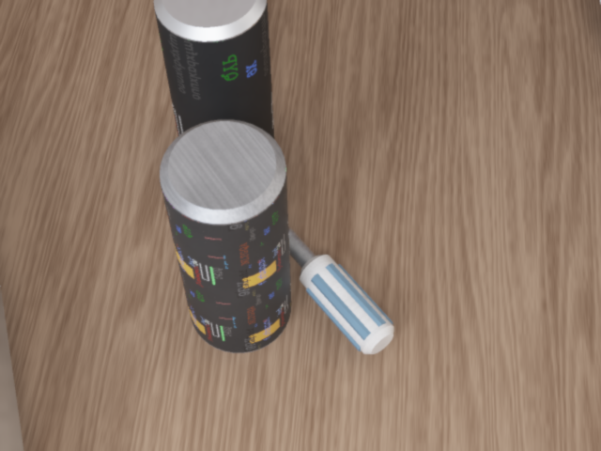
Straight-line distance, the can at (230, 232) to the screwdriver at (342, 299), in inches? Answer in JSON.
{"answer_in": 4.5}
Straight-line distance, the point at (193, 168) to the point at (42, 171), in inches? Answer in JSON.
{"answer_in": 7.6}
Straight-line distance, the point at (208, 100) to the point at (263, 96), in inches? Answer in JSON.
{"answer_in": 1.3}
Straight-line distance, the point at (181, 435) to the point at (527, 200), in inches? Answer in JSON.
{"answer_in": 9.1}
